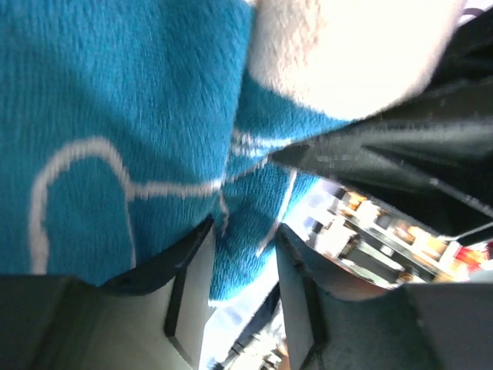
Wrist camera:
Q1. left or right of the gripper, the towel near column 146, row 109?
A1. For the towel near column 146, row 109, it's left.

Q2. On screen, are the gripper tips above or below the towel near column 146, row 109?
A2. In the photo, the gripper tips are below the towel near column 146, row 109.

